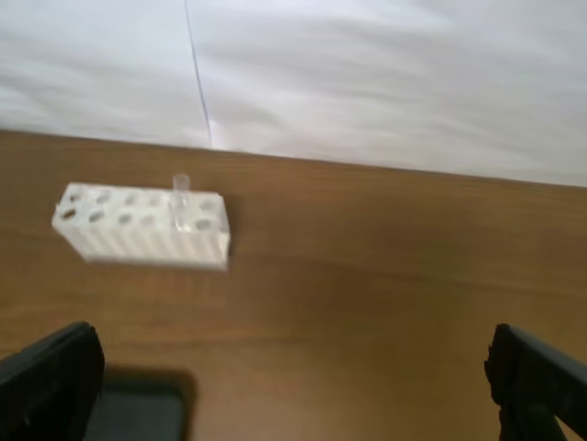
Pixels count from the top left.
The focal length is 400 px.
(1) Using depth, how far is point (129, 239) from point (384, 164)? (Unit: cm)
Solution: 36.5
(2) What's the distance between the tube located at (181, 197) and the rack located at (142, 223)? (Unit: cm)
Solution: 5.0
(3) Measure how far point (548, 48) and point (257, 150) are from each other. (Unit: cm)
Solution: 37.2
